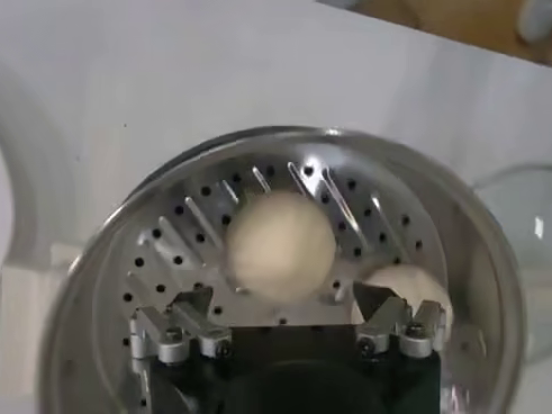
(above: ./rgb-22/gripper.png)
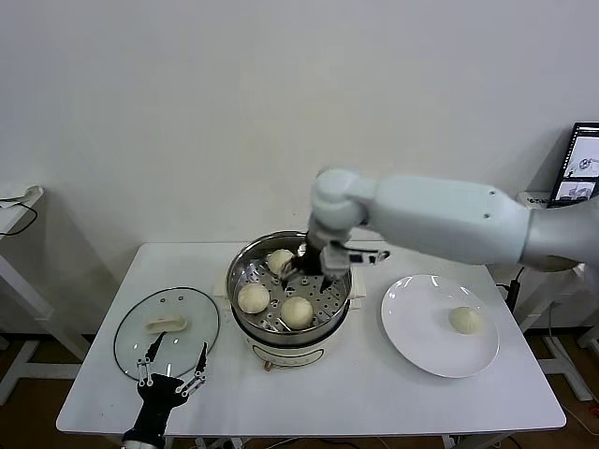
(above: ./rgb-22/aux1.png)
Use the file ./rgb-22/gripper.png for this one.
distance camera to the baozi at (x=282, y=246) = 22.7 cm.
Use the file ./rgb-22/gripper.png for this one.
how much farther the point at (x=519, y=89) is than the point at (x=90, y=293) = 20.1 cm.
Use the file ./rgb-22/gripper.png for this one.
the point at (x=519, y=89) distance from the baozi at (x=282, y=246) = 39.9 cm.
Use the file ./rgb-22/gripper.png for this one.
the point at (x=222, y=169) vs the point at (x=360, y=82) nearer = The point at (x=222, y=169).
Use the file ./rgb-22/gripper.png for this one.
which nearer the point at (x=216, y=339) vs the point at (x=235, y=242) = The point at (x=216, y=339).
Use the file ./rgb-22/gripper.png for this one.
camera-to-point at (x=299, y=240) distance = 22.9 cm.
